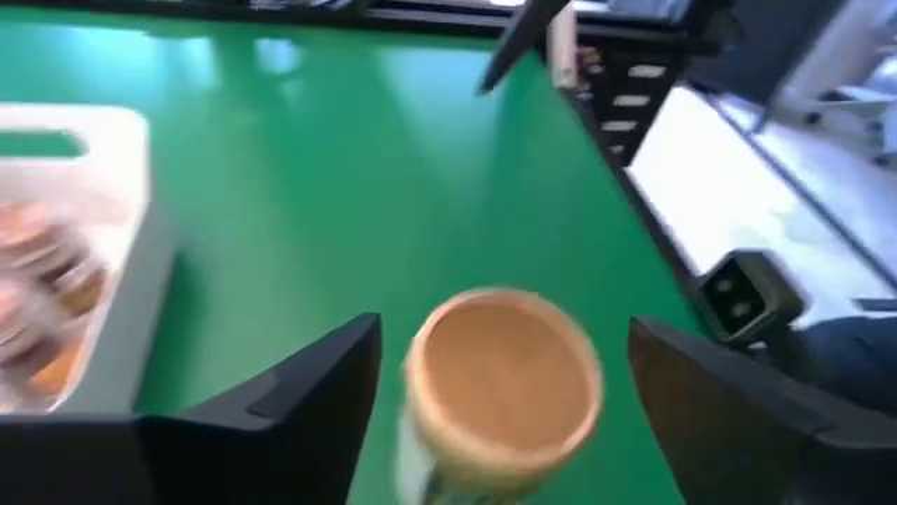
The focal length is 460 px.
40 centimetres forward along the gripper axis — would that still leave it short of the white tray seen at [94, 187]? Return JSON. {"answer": false}
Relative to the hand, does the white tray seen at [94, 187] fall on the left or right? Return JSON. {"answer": "left"}
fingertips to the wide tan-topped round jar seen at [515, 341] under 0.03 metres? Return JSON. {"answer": false}
